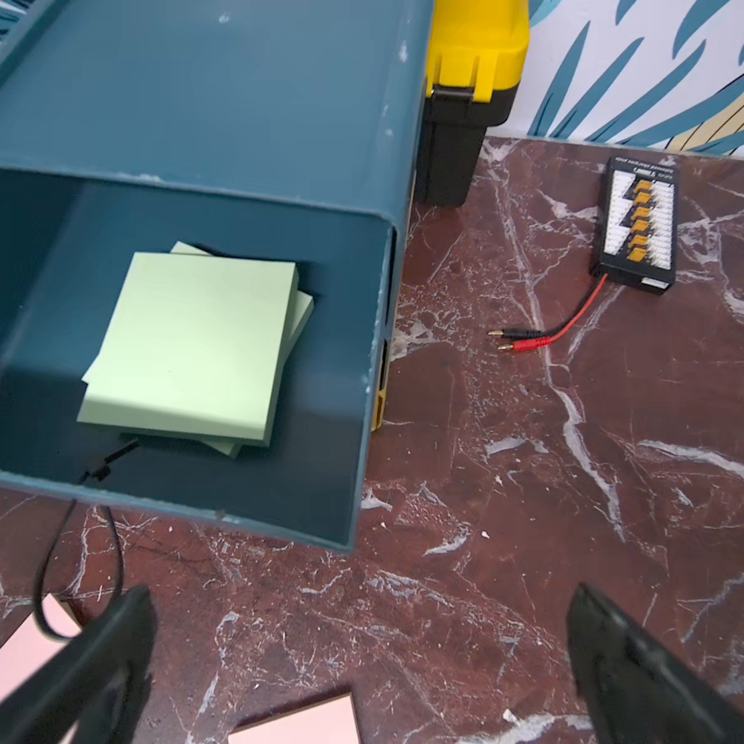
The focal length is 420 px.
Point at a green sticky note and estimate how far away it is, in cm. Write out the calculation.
Pixel: (185, 367)
Endpoints: (174, 435), (201, 255)
Apparent span = sqrt((201 - 174)^2 + (435 - 255)^2) = 182 px
Actual span: about 7.8 cm
Depth = focal length * actual span / apparent span = 420 * 7.8 / 182 = 18.0 cm
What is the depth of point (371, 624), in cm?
28.8
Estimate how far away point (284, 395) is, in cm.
19.1
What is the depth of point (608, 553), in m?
0.303
